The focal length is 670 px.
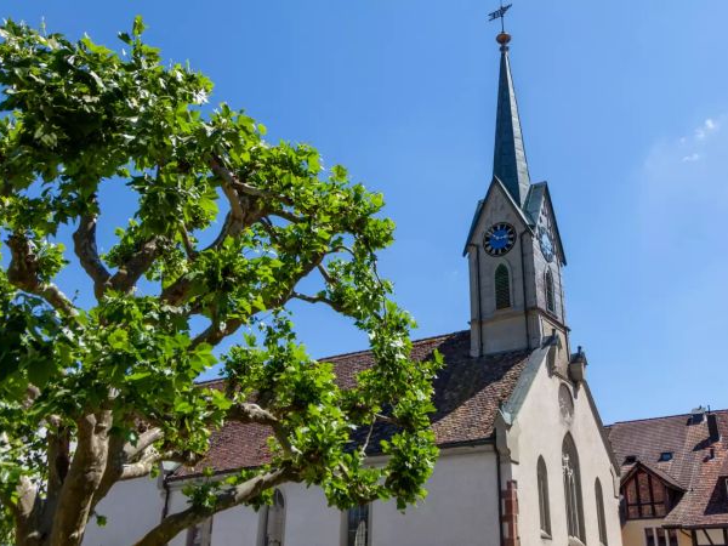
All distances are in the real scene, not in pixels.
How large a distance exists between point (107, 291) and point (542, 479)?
17.5 meters

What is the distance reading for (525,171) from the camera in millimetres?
30838

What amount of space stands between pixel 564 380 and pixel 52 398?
21.4 meters

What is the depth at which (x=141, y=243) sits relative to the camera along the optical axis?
1177 centimetres

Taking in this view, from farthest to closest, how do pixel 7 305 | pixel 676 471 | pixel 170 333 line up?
pixel 676 471
pixel 170 333
pixel 7 305

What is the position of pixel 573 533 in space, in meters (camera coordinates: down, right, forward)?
(9.04, 7.26, 22.65)

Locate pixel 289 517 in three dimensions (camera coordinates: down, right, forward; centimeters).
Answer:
(834, -252, 2303)

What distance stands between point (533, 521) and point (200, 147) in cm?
1689

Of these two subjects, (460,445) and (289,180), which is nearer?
(289,180)

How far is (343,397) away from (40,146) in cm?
792

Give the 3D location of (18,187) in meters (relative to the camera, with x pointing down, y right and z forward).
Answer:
(-0.85, -3.41, 6.92)

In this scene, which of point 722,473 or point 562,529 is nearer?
point 562,529

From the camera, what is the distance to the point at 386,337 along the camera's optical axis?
1256cm

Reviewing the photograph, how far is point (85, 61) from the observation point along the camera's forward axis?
22.0ft

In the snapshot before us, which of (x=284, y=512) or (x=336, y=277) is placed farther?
(x=284, y=512)

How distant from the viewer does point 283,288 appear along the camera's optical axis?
37.0ft

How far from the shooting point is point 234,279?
9.10 m

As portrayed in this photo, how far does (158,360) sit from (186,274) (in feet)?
12.4

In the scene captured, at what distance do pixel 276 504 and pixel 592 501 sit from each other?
11650 millimetres

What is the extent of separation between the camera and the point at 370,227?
1215cm

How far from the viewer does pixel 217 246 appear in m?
10.5

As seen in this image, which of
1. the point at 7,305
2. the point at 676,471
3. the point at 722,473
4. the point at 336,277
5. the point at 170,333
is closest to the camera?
the point at 7,305

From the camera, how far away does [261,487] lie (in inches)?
434
